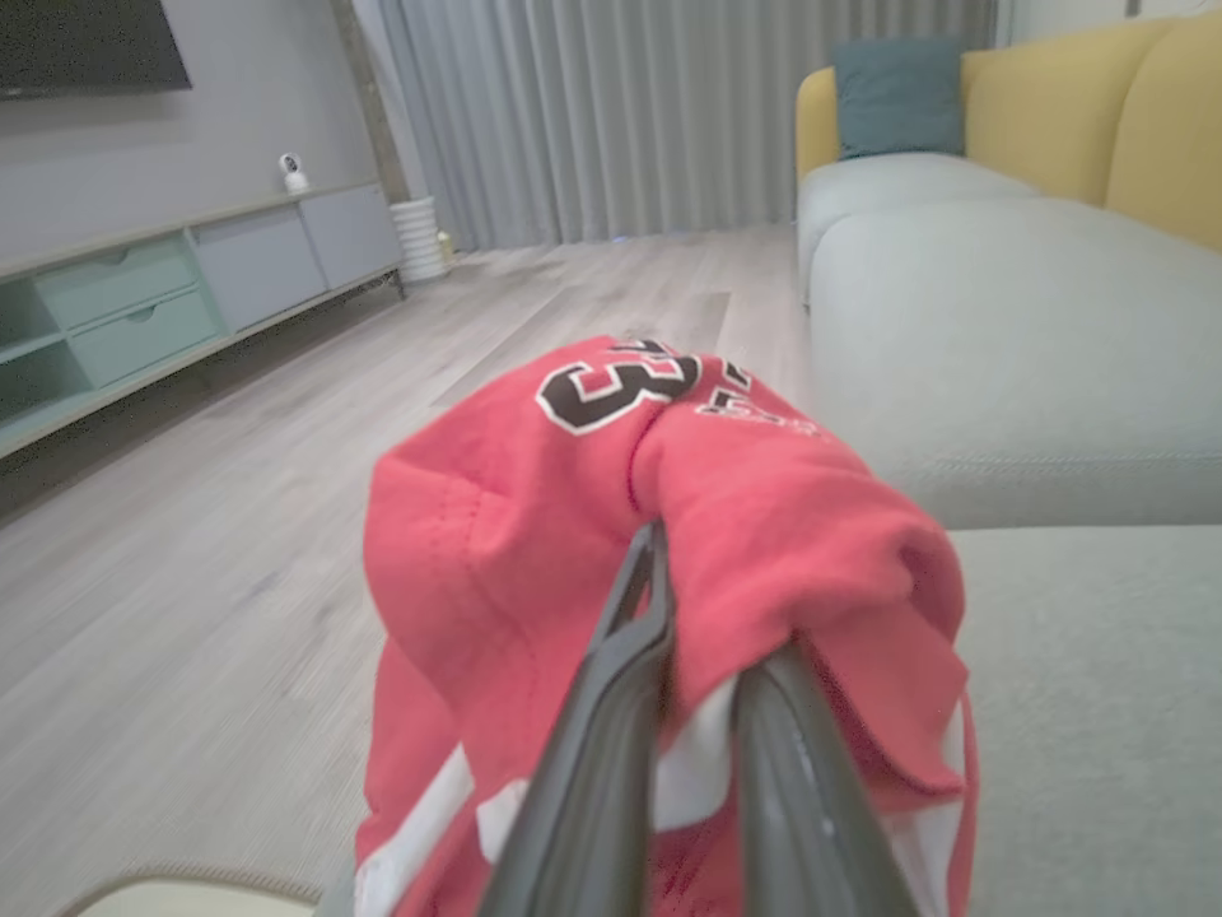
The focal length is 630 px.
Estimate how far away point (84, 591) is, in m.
1.05
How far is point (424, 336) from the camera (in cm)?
220.8
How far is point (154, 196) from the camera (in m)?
1.96
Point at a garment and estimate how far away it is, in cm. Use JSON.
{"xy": [629, 434], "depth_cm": 10.3}
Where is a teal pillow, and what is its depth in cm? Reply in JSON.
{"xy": [895, 71], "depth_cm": 220.6}
